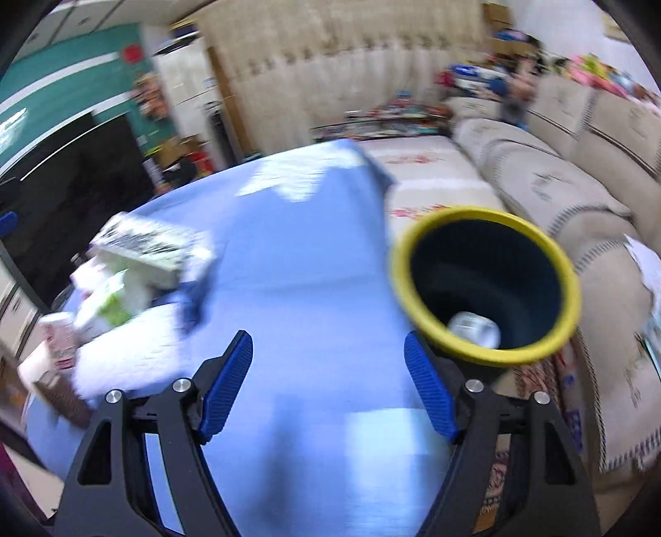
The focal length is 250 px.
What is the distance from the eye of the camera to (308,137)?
2.57m

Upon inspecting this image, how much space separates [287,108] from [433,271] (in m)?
2.74

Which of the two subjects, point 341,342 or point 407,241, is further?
point 407,241

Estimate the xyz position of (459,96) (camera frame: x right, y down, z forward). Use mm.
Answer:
(1079, -1430, 1514)

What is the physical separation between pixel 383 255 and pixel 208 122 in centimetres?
264.1

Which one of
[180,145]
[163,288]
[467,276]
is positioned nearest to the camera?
[163,288]

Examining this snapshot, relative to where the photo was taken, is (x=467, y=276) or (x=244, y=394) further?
(x=467, y=276)

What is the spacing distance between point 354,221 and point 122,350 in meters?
0.27

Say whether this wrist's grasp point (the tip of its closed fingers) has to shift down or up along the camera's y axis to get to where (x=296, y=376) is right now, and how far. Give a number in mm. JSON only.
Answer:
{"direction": "down", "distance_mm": 34}

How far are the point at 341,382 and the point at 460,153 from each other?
2.01m

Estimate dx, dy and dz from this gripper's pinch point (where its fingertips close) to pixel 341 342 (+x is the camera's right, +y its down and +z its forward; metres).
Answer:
(0.009, 0.012, 0.041)

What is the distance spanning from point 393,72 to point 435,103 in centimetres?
54.3

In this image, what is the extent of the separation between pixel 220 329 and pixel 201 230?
0.638 ft

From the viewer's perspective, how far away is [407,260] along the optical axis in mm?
281

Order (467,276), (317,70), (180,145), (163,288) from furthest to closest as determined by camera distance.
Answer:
1. (317,70)
2. (180,145)
3. (467,276)
4. (163,288)

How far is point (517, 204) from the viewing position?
2.797 ft

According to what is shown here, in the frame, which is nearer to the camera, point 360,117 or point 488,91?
point 488,91

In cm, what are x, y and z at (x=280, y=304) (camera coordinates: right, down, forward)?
(-3.9, 2.7, 20.5)

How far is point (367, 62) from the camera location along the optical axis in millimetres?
1917

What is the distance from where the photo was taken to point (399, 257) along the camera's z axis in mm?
271

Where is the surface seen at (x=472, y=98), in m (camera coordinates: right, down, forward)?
(1.120, -1.336, 1.390)

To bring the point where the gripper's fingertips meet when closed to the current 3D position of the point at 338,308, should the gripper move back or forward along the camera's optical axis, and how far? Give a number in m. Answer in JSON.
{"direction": "forward", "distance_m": 0.061}

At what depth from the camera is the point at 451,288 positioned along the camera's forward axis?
37.5 centimetres

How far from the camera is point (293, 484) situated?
105mm

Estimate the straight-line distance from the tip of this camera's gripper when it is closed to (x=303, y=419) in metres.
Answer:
0.06

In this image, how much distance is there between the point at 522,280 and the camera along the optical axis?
283mm

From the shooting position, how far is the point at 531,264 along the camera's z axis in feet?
0.86
